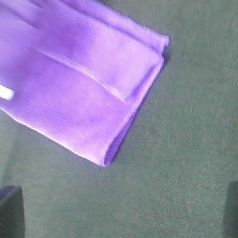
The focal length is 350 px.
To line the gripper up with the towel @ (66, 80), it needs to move 5.4 centimeters to the left.
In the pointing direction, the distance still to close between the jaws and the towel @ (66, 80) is 26.6 centimeters.
